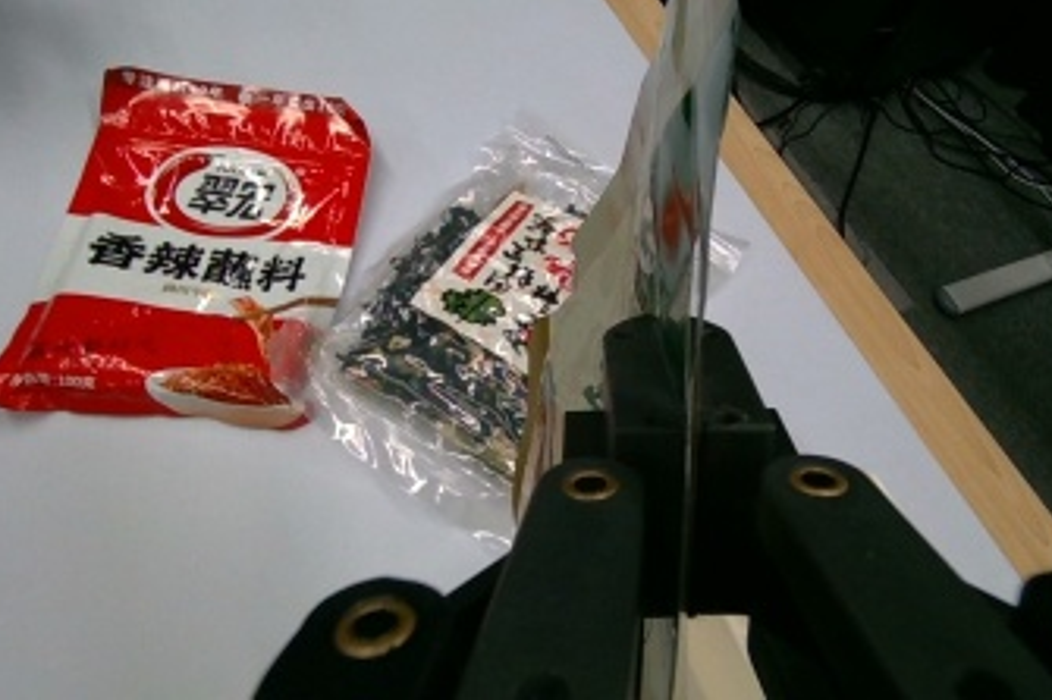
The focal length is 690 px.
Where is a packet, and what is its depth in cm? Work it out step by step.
Position in the image: (180, 312)
Opposite edges: (62, 231), (339, 287)
Size in pixels = √((339 - 62)² + (287 - 231)²) = 283 px
True size ≈ 15.2 cm
Distance from the camera = focal length · true size / size in pixels = 690 · 15.2 / 283 = 37.1 cm
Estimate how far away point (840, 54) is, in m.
1.657
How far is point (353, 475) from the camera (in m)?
0.354
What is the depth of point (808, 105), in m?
1.727
